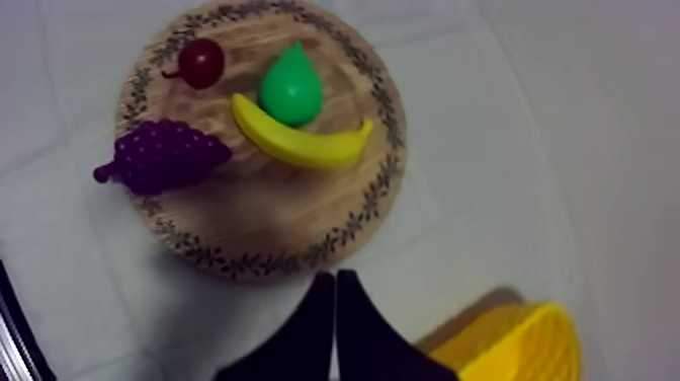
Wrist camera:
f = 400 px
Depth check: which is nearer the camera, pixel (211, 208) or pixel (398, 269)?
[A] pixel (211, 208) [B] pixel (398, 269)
[A] pixel (211, 208)

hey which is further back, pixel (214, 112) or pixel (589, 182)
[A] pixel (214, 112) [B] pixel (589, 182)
[B] pixel (589, 182)

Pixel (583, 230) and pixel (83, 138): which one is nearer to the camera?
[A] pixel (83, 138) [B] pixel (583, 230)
[A] pixel (83, 138)

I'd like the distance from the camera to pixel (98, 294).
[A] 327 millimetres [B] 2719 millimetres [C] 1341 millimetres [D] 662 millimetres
[A] 327 millimetres

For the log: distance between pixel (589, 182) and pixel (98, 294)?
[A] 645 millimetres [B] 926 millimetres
[A] 645 millimetres

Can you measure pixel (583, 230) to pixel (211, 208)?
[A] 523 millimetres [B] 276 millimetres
[A] 523 millimetres

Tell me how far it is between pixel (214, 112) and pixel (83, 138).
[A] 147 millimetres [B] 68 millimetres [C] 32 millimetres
[A] 147 millimetres

